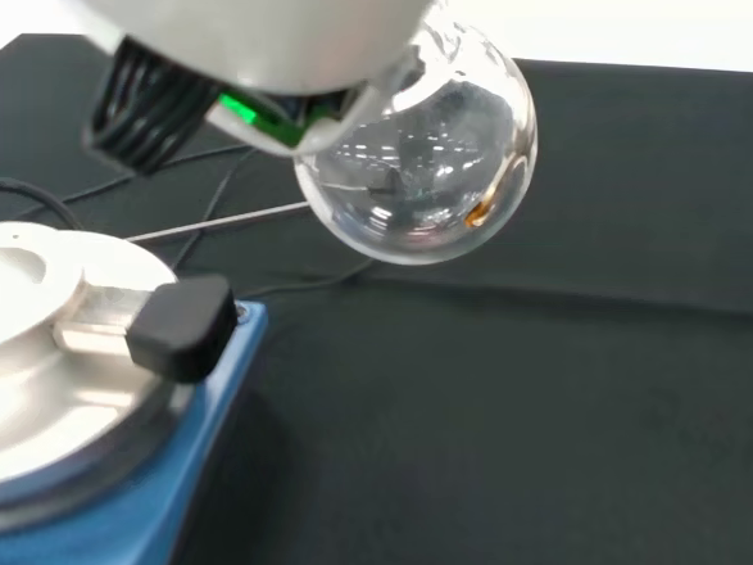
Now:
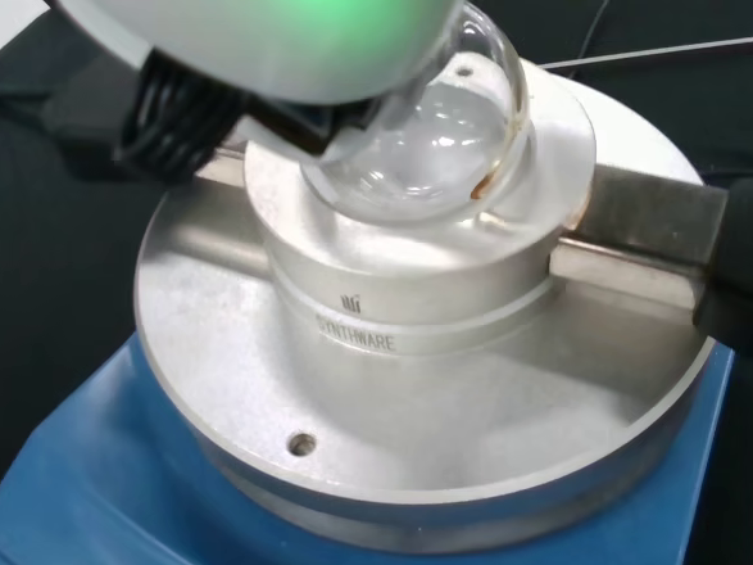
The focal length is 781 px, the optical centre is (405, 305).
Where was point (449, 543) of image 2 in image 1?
[7, 519]
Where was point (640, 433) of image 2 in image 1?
[109, 427]
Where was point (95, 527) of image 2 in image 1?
out of view
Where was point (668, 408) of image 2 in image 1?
[128, 412]
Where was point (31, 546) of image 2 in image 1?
out of view
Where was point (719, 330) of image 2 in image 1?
[141, 362]
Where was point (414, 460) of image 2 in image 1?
out of view
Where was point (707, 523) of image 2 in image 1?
[246, 512]
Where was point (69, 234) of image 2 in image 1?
out of view
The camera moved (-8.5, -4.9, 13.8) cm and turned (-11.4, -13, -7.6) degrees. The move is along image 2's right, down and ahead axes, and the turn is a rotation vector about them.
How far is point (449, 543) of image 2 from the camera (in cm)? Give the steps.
Same point in image 1: (7, 519)
Lens distortion: small
Without the rotation = (7, 519) rotated by (11.4, 13, 7.6) degrees = (206, 311)
Parallax in x = 206 − 449 = -243 px
Pixels from centre = 206 − 405 = -199 px
Depth = (focal length × move right − pixels from centre × move ahead) ÷ parallax = (781 × (-8.5) − (-199) × 13.8) ÷ (-243) = (-6638.5 − (-2746.2)) ÷ (-243) = -3892.3 ÷ (-243) = 16.0 cm
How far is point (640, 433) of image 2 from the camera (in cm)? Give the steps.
Same point in image 1: (109, 427)
Lens distortion: small
Without the rotation = (109, 427) rotated by (11.4, 13, 7.6) degrees = (297, 242)
Parallax in x = 297 − 640 = -343 px
Pixels from centre = 297 − 405 = -108 px
Depth = (focal length × move right − pixels from centre × move ahead) ÷ parallax = (781 × (-8.5) − (-108) × 13.8) ÷ (-343) = (-6638.5 − (-1490.4)) ÷ (-343) = -5148.1 ÷ (-343) = 15.0 cm
